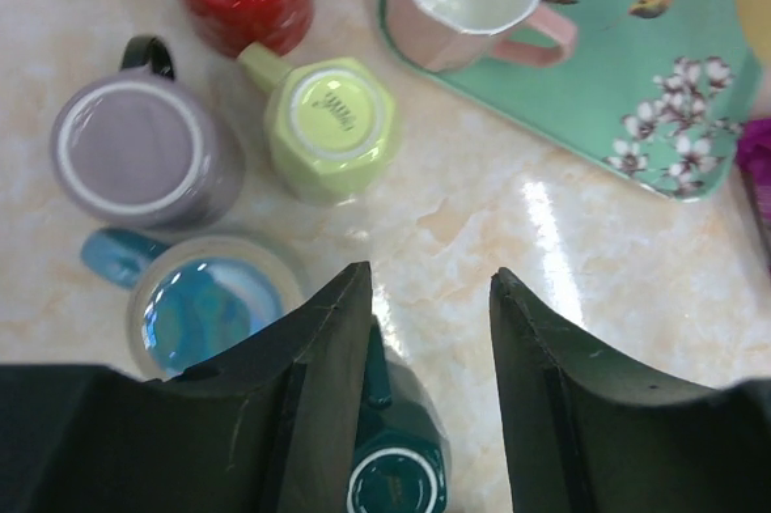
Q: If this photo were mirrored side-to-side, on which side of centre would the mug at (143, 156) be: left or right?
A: right
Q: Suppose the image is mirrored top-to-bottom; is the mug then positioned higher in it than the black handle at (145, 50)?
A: yes
